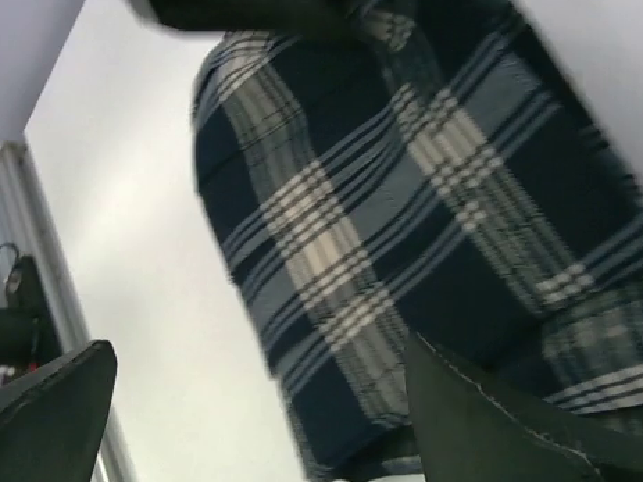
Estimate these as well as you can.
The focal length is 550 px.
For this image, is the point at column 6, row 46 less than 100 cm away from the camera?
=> yes
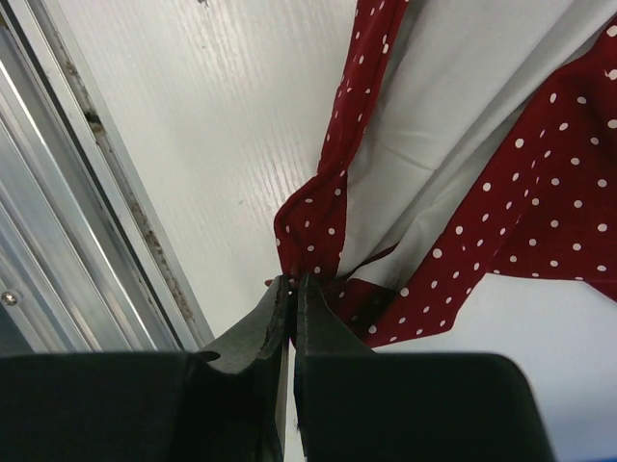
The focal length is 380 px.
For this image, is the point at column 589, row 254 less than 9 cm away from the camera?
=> no
